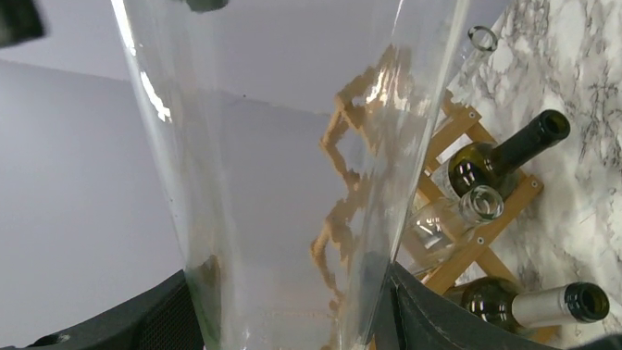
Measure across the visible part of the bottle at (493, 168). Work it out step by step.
Actual span ≈ 13.3 cm
Endpoints: (442, 191), (566, 136)
Span in the image = √((566 − 442)² + (191 − 136)²) = 136 px
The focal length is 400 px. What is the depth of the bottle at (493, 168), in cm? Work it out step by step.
Distance = focal length × actual span / span in the image = 400 × 13.3 / 136 = 39.1 cm
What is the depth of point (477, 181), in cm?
41.6
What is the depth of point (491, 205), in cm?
31.9
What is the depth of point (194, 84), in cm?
6.4
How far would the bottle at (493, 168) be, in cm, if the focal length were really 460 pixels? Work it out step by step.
Distance = focal length × actual span / span in the image = 460 × 13.3 / 136 = 45.0 cm
